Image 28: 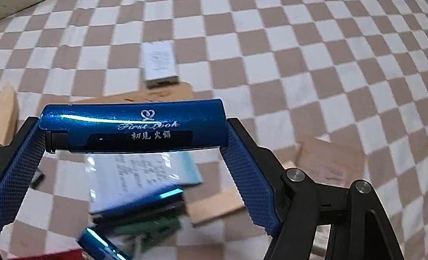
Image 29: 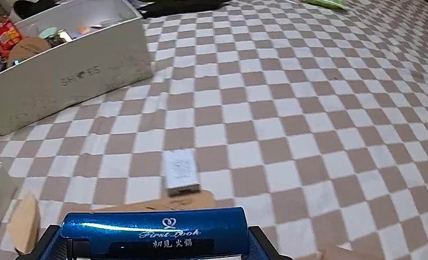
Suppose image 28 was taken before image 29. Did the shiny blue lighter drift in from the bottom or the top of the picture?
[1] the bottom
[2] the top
[2]
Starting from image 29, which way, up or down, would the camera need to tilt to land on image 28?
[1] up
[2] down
[2]
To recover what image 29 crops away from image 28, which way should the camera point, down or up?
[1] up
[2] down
[2]
